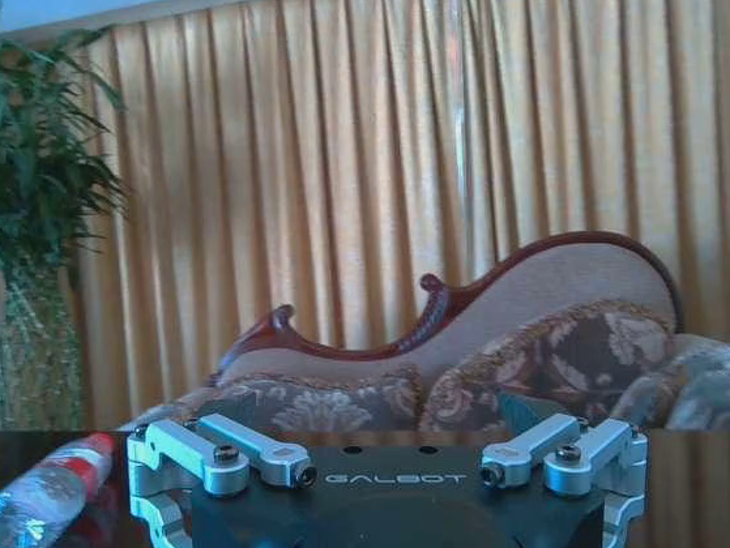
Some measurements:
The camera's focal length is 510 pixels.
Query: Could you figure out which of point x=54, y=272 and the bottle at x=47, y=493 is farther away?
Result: Point x=54, y=272 is further.
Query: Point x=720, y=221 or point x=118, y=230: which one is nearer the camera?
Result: It looks like point x=720, y=221 is nearer.
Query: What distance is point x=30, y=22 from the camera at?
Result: 7.8 feet.
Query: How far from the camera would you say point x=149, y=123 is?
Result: Close to 8.5 feet.
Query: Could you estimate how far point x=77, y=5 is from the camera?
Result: 7.4 feet, roughly.
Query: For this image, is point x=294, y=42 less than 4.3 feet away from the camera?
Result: no
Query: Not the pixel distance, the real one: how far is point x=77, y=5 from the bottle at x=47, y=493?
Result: I'd say 8.2 feet.
